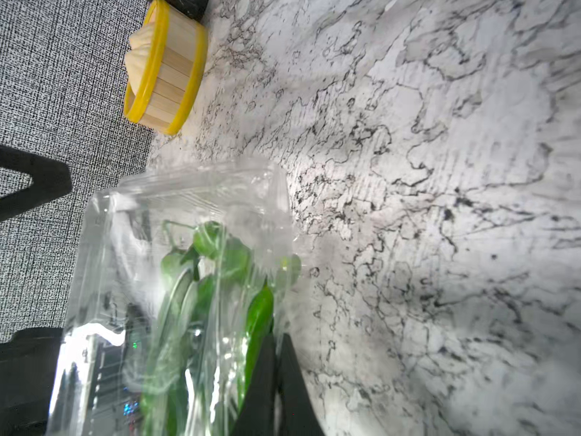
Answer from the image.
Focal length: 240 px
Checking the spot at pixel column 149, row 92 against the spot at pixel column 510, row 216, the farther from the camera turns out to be the spot at pixel column 149, row 92.
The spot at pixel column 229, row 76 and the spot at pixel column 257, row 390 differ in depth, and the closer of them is the spot at pixel column 257, row 390.
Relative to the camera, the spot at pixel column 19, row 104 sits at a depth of 39.2 centimetres.
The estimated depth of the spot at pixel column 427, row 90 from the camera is 11.6 centimetres.
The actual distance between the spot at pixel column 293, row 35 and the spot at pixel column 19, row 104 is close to 51.6 centimetres.
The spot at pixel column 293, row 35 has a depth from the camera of 19.7 centimetres.
